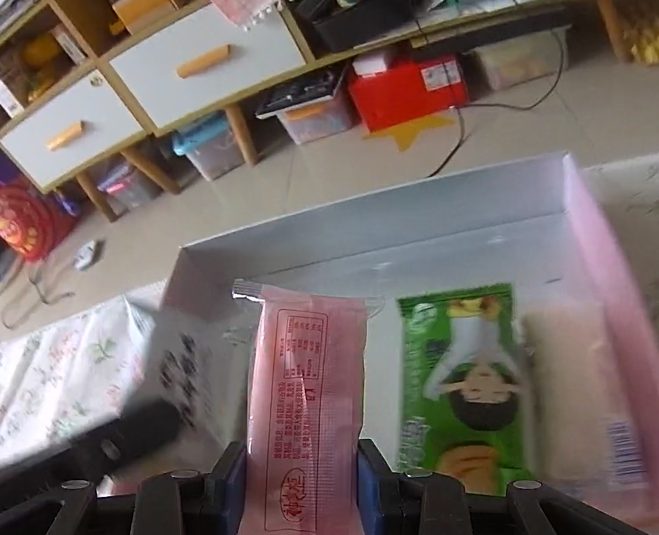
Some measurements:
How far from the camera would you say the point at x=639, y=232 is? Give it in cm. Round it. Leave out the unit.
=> 24
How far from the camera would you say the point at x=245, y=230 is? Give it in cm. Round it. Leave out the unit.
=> 30
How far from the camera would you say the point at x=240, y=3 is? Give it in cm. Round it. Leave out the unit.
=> 80
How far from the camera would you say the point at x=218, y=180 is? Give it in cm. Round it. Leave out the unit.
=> 114
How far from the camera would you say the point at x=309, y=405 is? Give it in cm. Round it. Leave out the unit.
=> 13
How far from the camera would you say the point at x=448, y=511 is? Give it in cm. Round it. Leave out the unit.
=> 8
